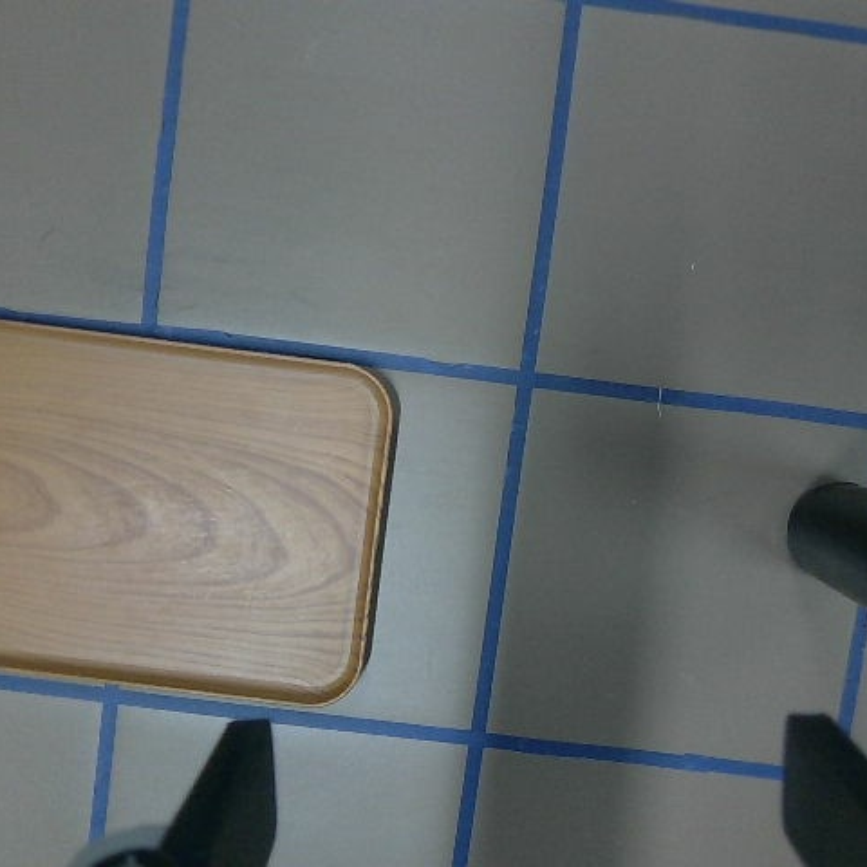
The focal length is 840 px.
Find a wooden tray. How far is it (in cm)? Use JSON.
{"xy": [130, 510], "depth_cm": 53.8}
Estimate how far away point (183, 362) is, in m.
0.533
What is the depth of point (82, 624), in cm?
54.2
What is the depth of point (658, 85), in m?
0.526
